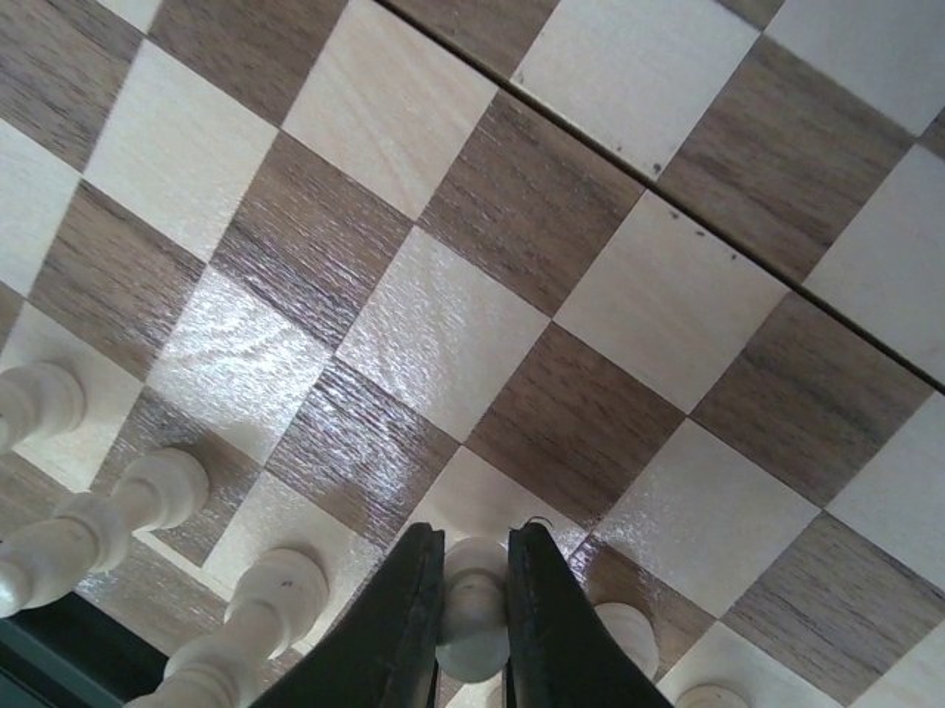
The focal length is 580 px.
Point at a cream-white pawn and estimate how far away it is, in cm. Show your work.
Location: (40, 397)
Edges: (22, 366), (46, 437)
Apparent span = √((46 - 22)² + (437 - 366)²) = 75 px
Real span ≈ 1.5 cm
Distance from the camera = focal length · real span / apparent span = 580 · 1.5 / 75 = 11.6 cm
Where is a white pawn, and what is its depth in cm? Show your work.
Location: (158, 493)
Edges: (75, 496), (114, 565)
Apparent span = √((114 - 75)² + (565 - 496)²) = 79 px
Real span ≈ 1.4 cm
Distance from the camera = focal length · real span / apparent span = 580 · 1.4 / 79 = 10.3 cm
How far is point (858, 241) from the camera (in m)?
0.097
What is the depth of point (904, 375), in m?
0.099
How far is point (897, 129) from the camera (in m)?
0.093
